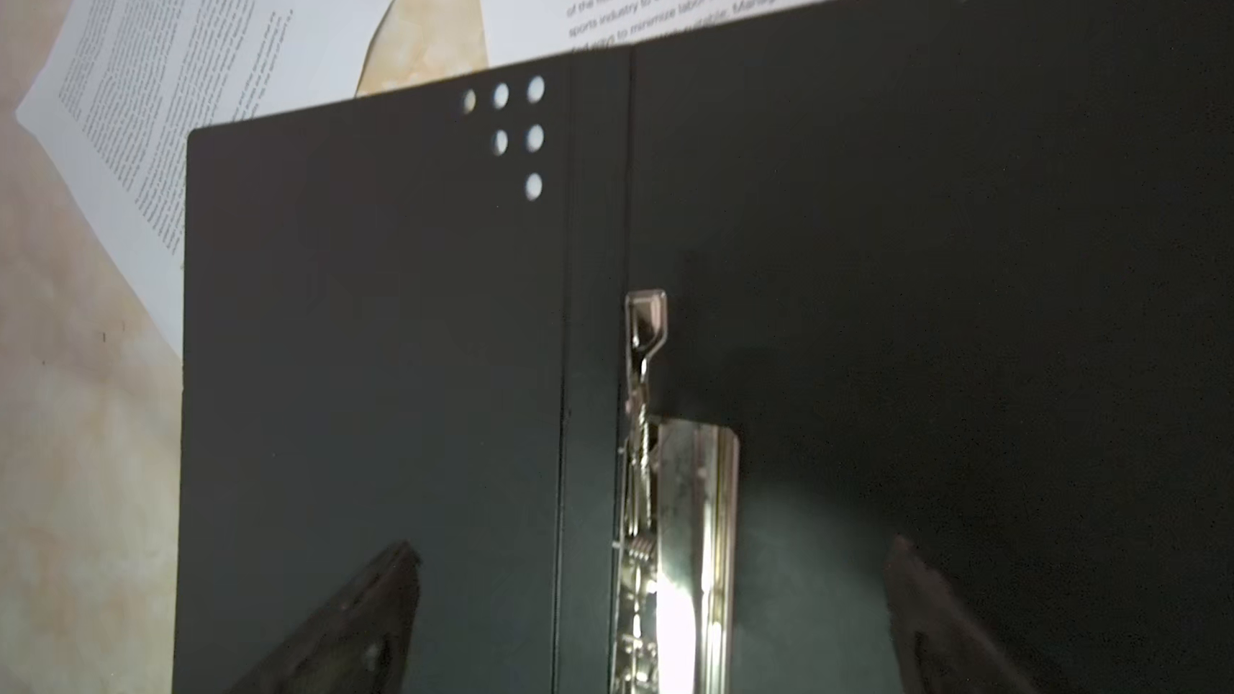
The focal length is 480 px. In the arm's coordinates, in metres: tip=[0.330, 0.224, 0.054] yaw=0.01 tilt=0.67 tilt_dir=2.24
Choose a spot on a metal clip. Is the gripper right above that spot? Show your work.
Metal clip: at (678, 514)
Going straight down, the gripper lands at: (709, 497)
Gap right in the image ≈ -0.009 m
Gap up in the image ≈ -0.005 m
Image right, in the arm's axes = (cos(yaw), sin(yaw)) = (cos(0.01), sin(0.01)) = (1.000, 0.010)
Image up, in the arm's axes = (-sin(yaw), cos(yaw)) = (-0.010, 1.000)
Move = gap right × image right + gap up × image up = -0.009 × (1.000, 0.010) + (-0.005) × (-0.010, 1.000) = (-0.009, -0.005) m
New position = tip + move = (0.330, 0.224) + (-0.009, -0.005) = (0.321, 0.219) m
Length of the move = √((-0.009)² + (-0.005)²) = 0.010 m
Lined up (within 0.02 m)? 0.010 < 0.02, so yes
